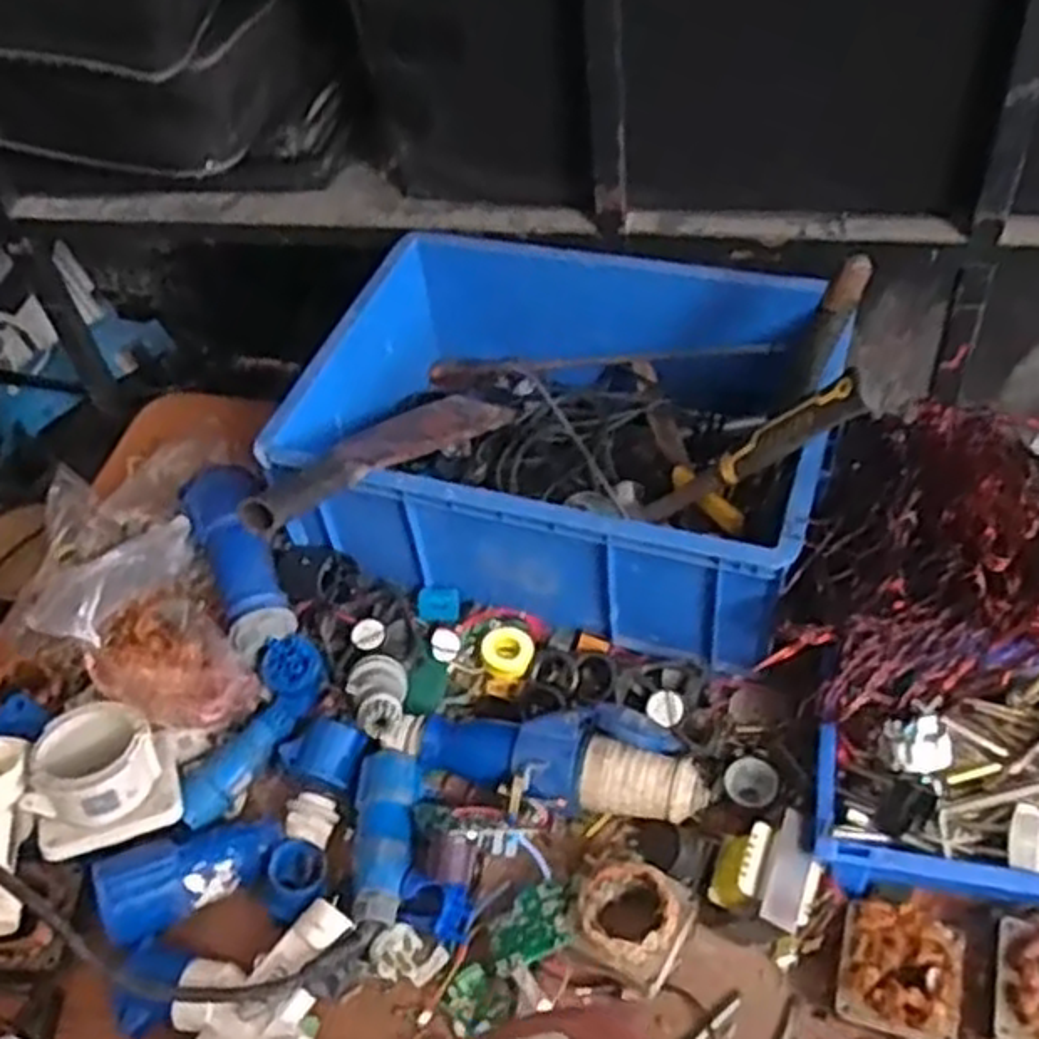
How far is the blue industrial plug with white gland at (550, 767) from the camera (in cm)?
86.4
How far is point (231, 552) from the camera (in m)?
0.977
